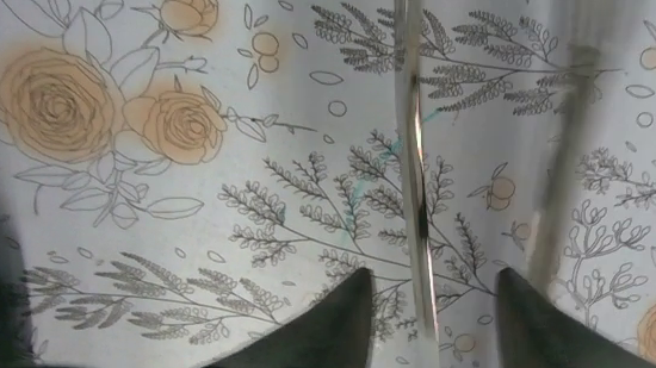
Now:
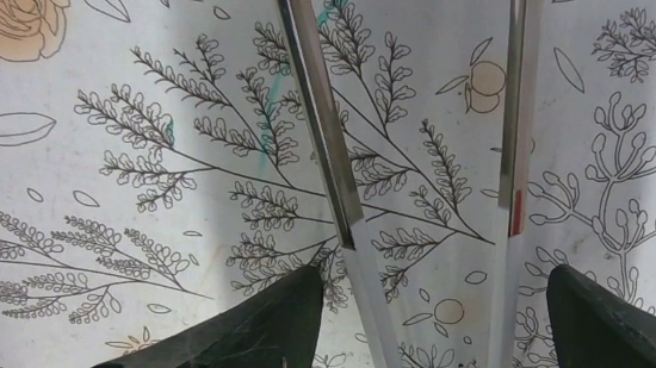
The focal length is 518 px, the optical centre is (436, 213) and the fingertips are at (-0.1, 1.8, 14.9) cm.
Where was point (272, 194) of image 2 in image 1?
[348, 258]
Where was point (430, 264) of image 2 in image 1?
[453, 309]
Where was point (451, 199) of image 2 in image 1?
[472, 266]
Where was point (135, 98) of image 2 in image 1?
[261, 190]
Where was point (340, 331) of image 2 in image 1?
[385, 355]
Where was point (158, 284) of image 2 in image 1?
[258, 317]
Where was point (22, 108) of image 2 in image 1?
[181, 194]
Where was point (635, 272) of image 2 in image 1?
[595, 319]
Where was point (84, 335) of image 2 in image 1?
[198, 352]
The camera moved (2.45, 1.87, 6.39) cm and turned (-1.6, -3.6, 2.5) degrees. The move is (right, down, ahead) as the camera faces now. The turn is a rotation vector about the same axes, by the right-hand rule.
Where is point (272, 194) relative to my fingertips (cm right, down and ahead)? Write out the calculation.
Same point in image 1: (348, 258)
Lens distortion: small
With the camera's turn undone = (348, 258) rotated by (1.6, 3.6, -2.5) degrees = (383, 246)
Disparity in x = 383 - 272 = 111 px
Pixels from centre = 383 - 436 = -53 px
Depth = (focal length * move right - pixels from centre * move ahead) / disparity = (518 * 2.45 - (-53) * 6.39) / 111 = (1269.1 - (-338.67)) / 111 = 1607.77 / 111 = 14.5 cm
Right of the camera = (x - centre x) * depth / focal length = (272 - 436) * 14.5 / 518 = -4.6 cm
Down from the camera = (y - centre y) * depth / focal length = (194 - 213) * 14.5 / 518 = -0.5 cm
Offset = (right, down, depth) - fingertips = (-4.6, -0.5, 14.5) - (-0.1, 1.8, 14.9) = (-4.5, -2.3, -0.4) cm
Between the fingers? no
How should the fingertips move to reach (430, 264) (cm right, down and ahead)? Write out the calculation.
Same point in image 1: (453, 309)
Lens distortion: small
With the camera's turn undone = (453, 309) rotated by (1.6, 3.6, -2.5) degrees = (489, 293)
Disparity in x = 489 - 430 = 59 px
Pixels from centre = 489 - 436 = 53 px
Depth = (focal length * move right - pixels from centre * move ahead) / disparity = (518 * 2.45 - 53 * 6.39) / 59 = (1269.1 - 338.67) / 59 = 930.43 / 59 = 15.8 cm
Right of the camera = (x - centre x) * depth / focal length = (430 - 436) * 15.8 / 518 = -0.2 cm
Down from the camera = (y - centre y) * depth / focal length = (264 - 213) * 15.8 / 518 = 1.6 cm
Offset = (right, down, depth) - fingertips = (-0.2, 1.6, 15.8) - (-0.1, 1.8, 14.9) = (-0.1, -0.2, 0.9) cm
Between the fingers? maybe
